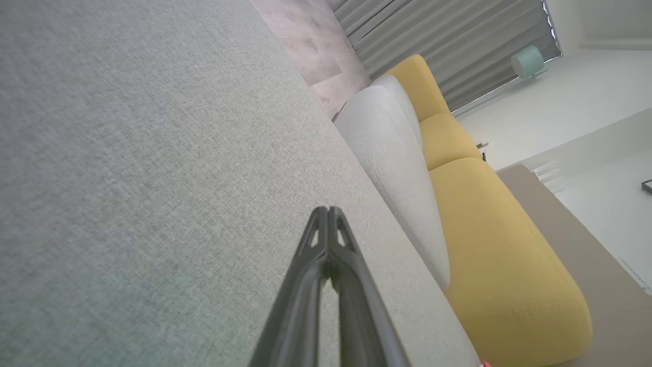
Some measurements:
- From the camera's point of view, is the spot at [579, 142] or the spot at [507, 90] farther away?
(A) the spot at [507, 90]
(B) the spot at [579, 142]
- (A)
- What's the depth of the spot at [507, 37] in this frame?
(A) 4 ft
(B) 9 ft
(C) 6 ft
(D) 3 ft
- (B)
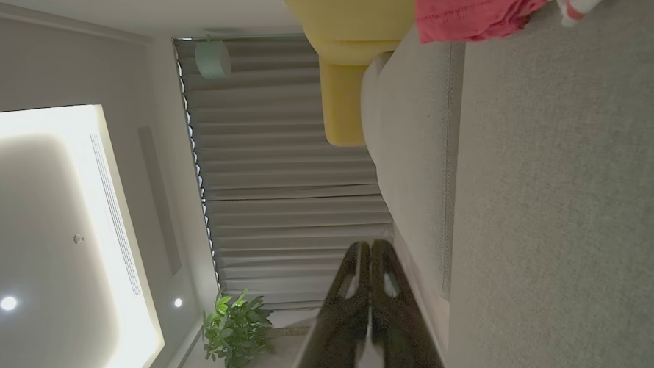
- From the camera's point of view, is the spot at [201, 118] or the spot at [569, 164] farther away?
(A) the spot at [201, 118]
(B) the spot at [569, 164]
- (A)
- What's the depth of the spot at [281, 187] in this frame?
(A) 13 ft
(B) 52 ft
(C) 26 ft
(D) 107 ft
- (A)
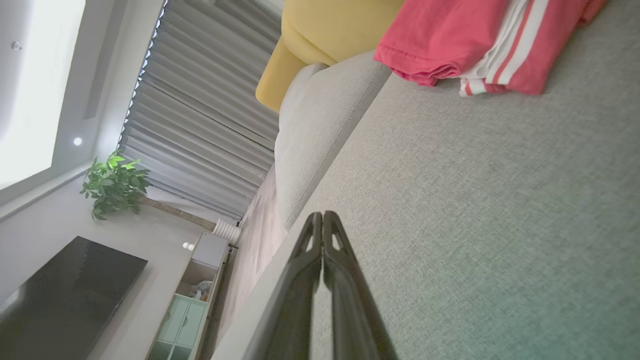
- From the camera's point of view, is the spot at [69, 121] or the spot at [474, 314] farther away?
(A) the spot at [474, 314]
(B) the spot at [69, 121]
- (B)
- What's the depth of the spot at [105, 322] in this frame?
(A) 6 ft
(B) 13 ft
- (A)
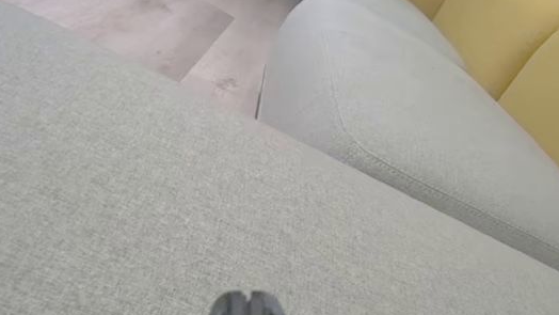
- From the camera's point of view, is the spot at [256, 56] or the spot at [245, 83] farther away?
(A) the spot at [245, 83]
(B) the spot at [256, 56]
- (B)
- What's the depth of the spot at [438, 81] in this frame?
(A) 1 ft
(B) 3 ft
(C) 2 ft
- (B)
